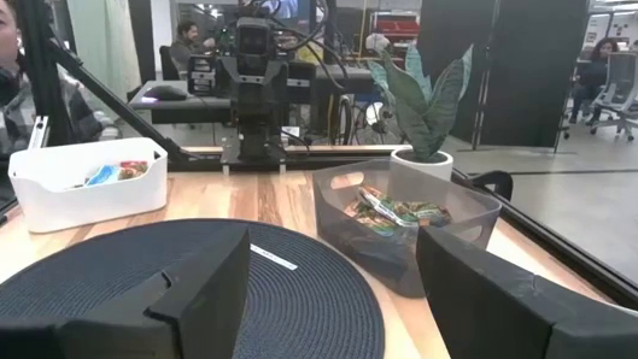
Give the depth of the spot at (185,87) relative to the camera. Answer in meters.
1.262
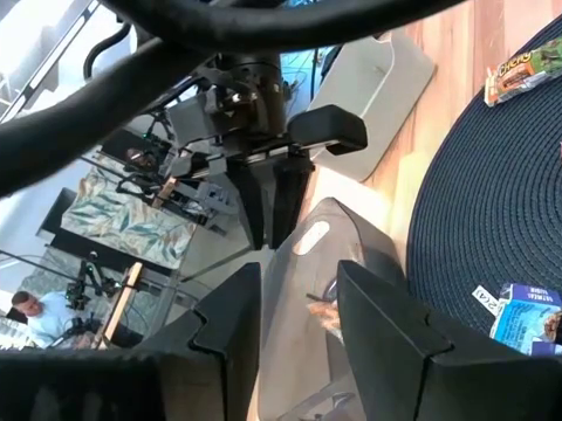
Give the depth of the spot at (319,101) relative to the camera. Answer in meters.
0.594
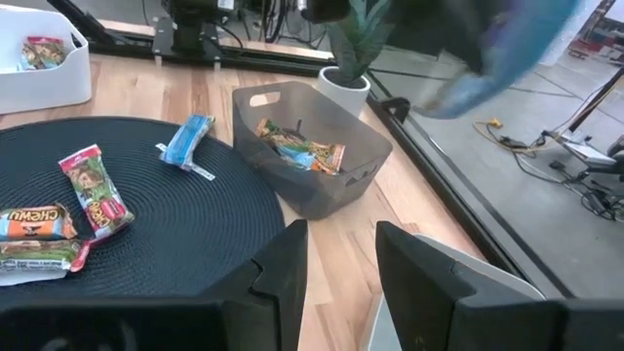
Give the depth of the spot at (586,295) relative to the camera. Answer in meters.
1.683
